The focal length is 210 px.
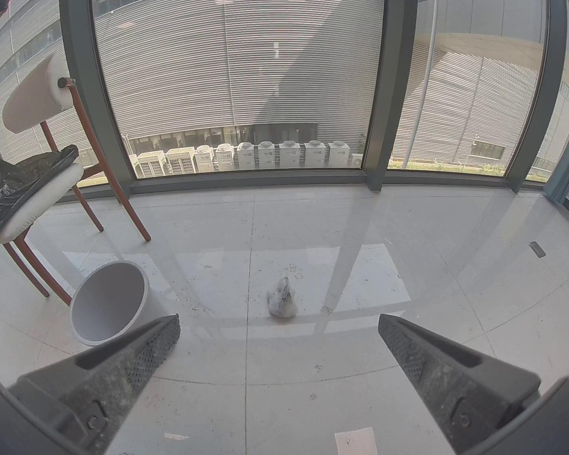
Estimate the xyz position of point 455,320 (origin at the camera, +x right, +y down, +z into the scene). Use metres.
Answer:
(0.562, 0.312, 0.533)

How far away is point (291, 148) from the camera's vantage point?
1.086m

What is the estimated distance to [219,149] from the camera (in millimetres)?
1060

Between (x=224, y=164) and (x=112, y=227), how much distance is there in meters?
0.699

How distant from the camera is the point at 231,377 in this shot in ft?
1.546

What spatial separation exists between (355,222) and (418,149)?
2.283 feet

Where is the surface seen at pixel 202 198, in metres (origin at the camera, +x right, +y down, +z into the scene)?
(-0.443, -0.155, 1.072)

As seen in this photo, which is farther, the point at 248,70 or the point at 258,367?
the point at 248,70

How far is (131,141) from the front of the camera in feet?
3.153

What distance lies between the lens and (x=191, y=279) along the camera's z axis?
0.699 m

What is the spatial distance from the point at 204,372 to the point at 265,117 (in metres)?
1.076

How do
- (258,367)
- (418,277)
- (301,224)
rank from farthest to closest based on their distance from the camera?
(301,224) > (418,277) > (258,367)

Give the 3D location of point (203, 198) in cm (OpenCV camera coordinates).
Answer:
(-44.1, -15.8, 107.2)

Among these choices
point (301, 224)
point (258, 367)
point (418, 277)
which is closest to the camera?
point (258, 367)

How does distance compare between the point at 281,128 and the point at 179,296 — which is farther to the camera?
the point at 281,128

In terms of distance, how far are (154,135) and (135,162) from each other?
0.235m

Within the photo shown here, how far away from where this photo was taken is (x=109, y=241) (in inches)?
31.60

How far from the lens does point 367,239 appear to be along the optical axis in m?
0.848

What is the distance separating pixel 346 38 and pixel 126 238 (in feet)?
4.526

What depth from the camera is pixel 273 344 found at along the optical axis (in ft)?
1.790

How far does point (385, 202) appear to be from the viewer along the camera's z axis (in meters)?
1.040

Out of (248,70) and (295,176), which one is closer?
(248,70)

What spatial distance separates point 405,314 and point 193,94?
1274 millimetres
